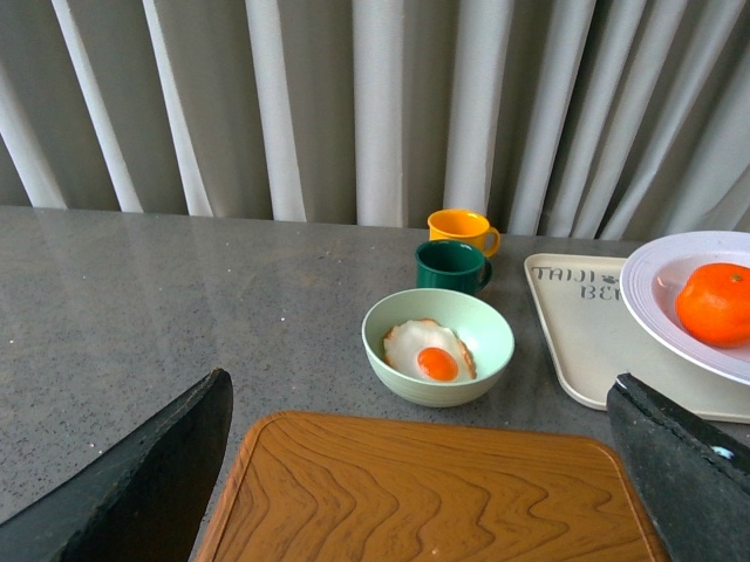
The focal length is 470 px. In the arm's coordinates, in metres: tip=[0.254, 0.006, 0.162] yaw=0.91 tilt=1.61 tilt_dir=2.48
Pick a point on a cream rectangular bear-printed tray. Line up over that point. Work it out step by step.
Cream rectangular bear-printed tray: pixel (598, 342)
Where the gripper would land: below the picture
Gap right in the picture: about 0.227 m
Gap up in the picture: about 0.313 m
Picture right, in the arm's axes = (cos(yaw), sin(yaw)) = (cos(0.91), sin(0.91)) = (0.614, 0.790)
Picture up, in the arm's axes = (-sin(yaw), cos(yaw)) = (-0.790, 0.614)
Move = gap right * picture right + gap up * picture up = 0.227 * (0.614, 0.790) + 0.313 * (-0.790, 0.614) = (-0.108, 0.372) m
New position = tip + move = (0.254, 0.006) + (-0.108, 0.372) = (0.146, 0.378) m
Distance to move = sqrt((-0.108)^2 + 0.372^2) = 0.387 m
Lined up already (within 0.02 m)? 0.387 >= 0.02, so no
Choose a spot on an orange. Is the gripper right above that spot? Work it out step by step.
Orange: pixel (711, 305)
Where the gripper would land: below the picture
Gap right in the picture: about 0.292 m
Gap up in the picture: about 0.271 m
Picture right, in the arm's axes = (cos(yaw), sin(yaw)) = (cos(0.91), sin(0.91)) = (0.614, 0.790)
Picture up, in the arm's axes = (-sin(yaw), cos(yaw)) = (-0.790, 0.614)
Move = gap right * picture right + gap up * picture up = 0.292 * (0.614, 0.790) + 0.271 * (-0.790, 0.614) = (-0.035, 0.397) m
New position = tip + move = (0.254, 0.006) + (-0.035, 0.397) = (0.219, 0.403) m
Distance to move = sqrt((-0.035)^2 + 0.397^2) = 0.399 m
Lined up (within 0.02 m)? 0.399 >= 0.02, so no
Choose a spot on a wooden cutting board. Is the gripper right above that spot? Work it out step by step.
Wooden cutting board: pixel (324, 486)
Where the gripper would land: below the picture
Gap right in the picture: about -0.037 m
Gap up in the picture: about 0.140 m
Picture right, in the arm's axes = (cos(yaw), sin(yaw)) = (cos(0.91), sin(0.91)) = (0.614, 0.790)
Picture up, in the arm's axes = (-sin(yaw), cos(yaw)) = (-0.790, 0.614)
Move = gap right * picture right + gap up * picture up = -0.037 * (0.614, 0.790) + 0.140 * (-0.790, 0.614) = (-0.133, 0.057) m
New position = tip + move = (0.254, 0.006) + (-0.133, 0.057) = (0.121, 0.063) m
Distance to move = sqrt((-0.133)^2 + 0.057^2) = 0.145 m
Lined up (within 0.02 m)? 0.145 >= 0.02, so no
